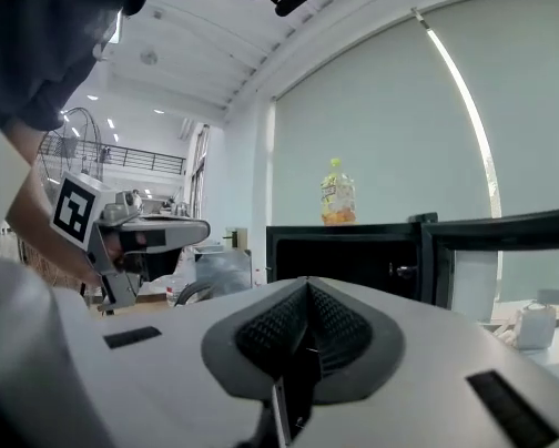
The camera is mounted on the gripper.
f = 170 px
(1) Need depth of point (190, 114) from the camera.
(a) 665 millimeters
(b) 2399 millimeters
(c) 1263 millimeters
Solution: b
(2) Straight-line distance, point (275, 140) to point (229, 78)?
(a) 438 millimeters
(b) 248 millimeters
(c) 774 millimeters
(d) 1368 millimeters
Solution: d
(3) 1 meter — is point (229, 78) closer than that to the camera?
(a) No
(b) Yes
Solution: a
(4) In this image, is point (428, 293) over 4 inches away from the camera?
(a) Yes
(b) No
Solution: a
